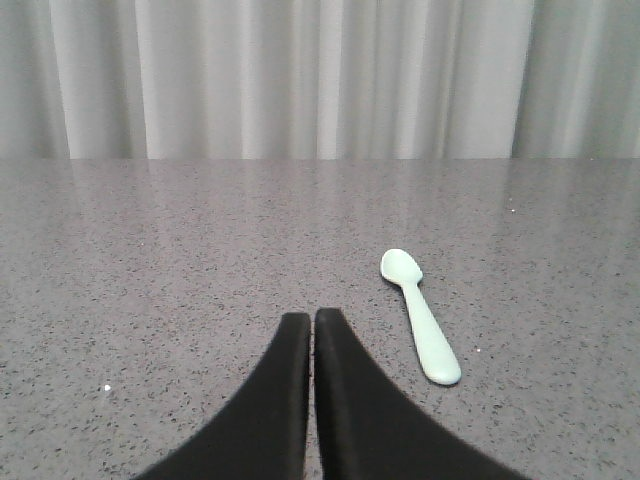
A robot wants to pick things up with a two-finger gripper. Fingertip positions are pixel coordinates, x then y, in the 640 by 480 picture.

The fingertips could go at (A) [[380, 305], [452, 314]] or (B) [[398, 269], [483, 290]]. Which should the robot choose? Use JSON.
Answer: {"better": "A", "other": "finger_hits_object"}

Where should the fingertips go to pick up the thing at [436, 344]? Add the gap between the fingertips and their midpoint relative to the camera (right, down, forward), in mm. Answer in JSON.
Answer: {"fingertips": [[390, 310], [439, 310]], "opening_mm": 35, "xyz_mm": [77, 66, 357]}

